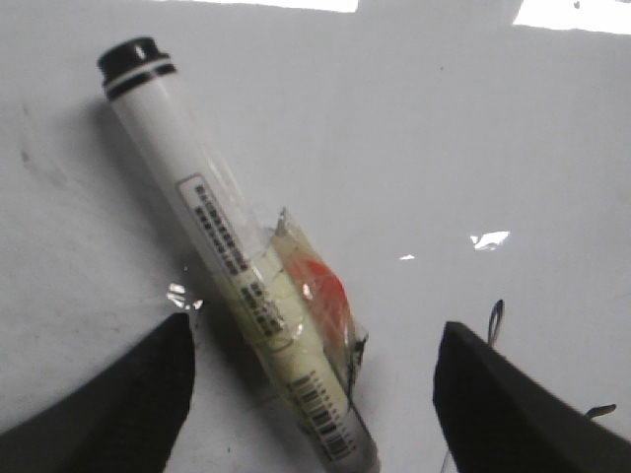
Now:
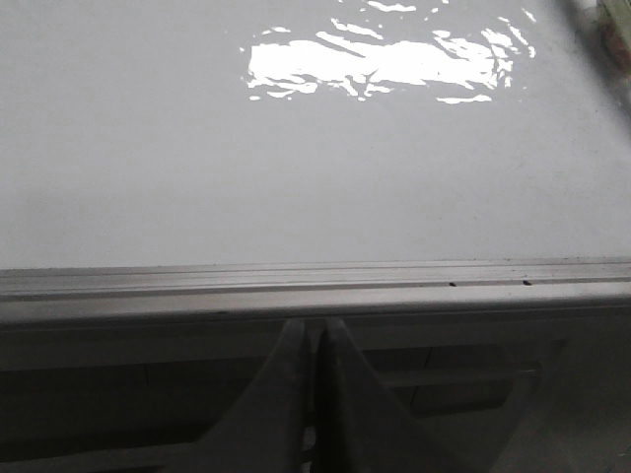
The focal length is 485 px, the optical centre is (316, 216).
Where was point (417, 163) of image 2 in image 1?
out of view
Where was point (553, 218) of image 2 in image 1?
out of view
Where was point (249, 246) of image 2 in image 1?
out of view
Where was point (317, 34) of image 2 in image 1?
out of view
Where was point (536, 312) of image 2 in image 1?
out of view
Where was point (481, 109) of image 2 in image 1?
out of view
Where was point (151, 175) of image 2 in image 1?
out of view
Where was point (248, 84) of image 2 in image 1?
out of view
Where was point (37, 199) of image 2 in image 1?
out of view
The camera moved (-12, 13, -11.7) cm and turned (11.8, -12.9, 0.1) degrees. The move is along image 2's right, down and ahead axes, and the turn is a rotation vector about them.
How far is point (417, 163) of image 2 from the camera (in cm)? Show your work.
Same point in image 1: out of view, so can't triangulate
Estimated depth ≈ 21.0 cm
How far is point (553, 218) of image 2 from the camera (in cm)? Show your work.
Same point in image 1: out of view, so can't triangulate
Estimated depth ≈ 21.8 cm
